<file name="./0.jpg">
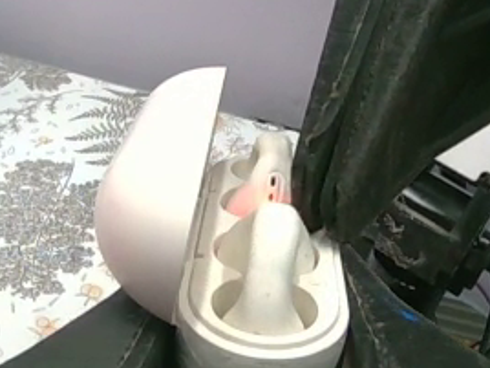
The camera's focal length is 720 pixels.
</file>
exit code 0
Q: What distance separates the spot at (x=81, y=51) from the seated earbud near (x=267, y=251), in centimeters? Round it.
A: Estimated: 71cm.
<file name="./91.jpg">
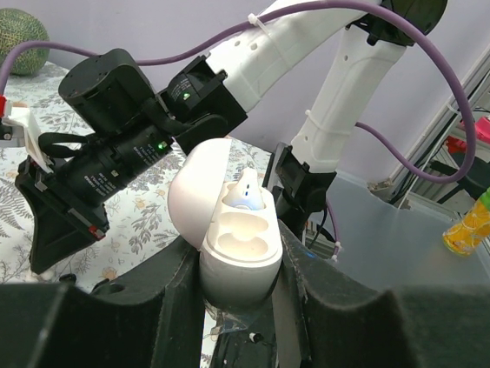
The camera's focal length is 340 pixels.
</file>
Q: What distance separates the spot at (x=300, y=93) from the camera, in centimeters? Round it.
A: About 77cm from the camera.
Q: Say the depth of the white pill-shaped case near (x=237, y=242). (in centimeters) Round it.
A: I'd say 10cm.
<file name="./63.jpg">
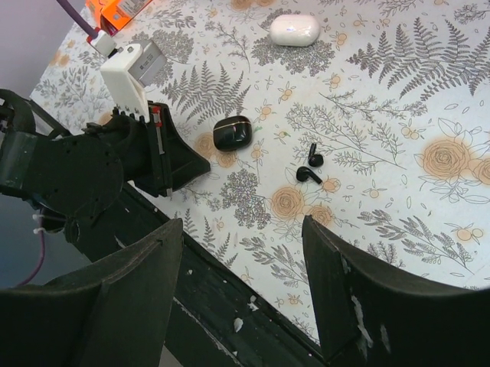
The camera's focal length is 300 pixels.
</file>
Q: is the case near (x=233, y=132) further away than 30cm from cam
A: yes
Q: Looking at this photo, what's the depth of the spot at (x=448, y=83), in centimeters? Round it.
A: The camera is 32cm from the spot at (x=448, y=83).
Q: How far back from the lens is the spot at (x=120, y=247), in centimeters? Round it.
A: Roughly 45cm.
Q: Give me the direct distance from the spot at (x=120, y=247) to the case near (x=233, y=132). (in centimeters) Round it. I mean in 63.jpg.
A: That's roughly 24cm.
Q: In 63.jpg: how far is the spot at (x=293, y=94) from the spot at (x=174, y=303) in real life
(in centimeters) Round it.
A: approx 31cm
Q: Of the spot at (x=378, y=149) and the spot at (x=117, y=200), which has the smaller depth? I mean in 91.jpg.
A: The closer one is the spot at (x=117, y=200).
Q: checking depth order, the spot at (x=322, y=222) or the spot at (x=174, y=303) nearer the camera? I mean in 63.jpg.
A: It looks like the spot at (x=322, y=222) is nearer.
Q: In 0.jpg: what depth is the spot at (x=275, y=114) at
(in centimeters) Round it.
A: Around 78cm.
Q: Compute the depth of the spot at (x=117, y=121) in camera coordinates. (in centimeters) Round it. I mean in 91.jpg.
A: Roughly 31cm from the viewpoint.
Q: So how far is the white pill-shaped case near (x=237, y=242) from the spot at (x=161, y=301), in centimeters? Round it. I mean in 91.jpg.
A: Looks like 4cm.
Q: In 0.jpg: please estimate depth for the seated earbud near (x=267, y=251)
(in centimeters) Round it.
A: That's 10cm.
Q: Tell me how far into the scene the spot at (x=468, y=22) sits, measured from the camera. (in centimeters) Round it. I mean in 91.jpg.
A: It's 63cm away.
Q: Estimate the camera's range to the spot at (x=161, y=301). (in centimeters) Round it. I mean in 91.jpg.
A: Around 6cm.
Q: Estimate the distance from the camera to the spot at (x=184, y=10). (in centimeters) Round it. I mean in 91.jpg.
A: 71cm or so.
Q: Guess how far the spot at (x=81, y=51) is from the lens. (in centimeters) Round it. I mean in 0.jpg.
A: Around 76cm.
